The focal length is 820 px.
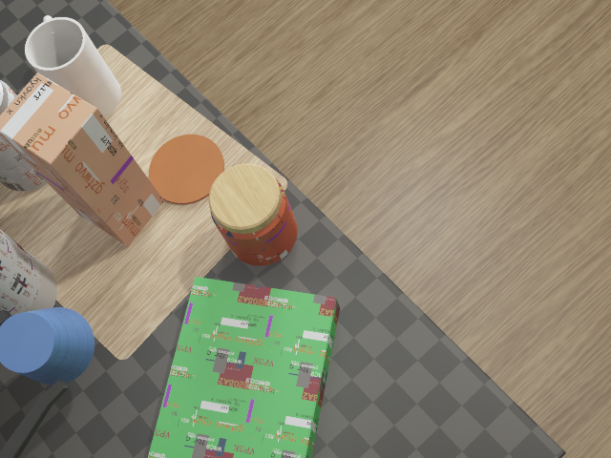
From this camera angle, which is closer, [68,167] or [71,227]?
[68,167]

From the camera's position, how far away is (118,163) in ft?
2.608

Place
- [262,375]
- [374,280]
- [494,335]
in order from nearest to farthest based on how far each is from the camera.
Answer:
1. [262,375]
2. [374,280]
3. [494,335]

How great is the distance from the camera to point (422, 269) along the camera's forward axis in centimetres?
181.7

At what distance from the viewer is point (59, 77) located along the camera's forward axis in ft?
2.865

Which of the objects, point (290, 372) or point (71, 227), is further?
point (71, 227)

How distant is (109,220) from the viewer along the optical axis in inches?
32.74

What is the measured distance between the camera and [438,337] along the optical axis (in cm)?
80.4

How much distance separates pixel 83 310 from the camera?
2.850ft

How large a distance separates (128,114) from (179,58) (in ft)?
4.004

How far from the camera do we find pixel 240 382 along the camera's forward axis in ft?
2.556

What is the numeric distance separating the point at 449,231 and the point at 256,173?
111.9 cm

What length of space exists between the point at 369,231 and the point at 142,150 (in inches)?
39.24

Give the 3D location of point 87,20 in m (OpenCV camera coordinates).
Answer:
(-0.271, -0.259, 1.019)

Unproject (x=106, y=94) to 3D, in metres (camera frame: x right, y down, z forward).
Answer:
(-0.227, -0.153, 0.935)

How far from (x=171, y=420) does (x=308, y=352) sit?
0.474ft

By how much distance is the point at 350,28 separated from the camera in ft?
6.860
